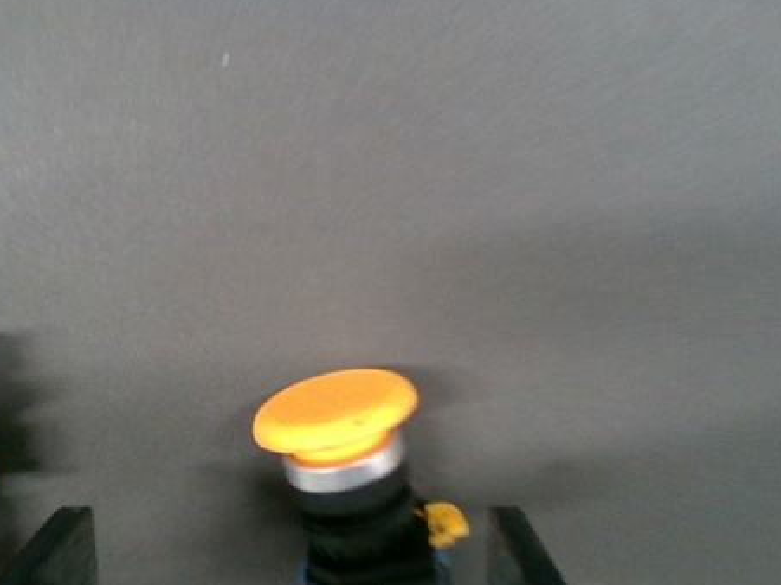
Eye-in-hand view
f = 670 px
the orange-yellow capped button max extent: 3.9cm
depth at the orange-yellow capped button: 15.3cm
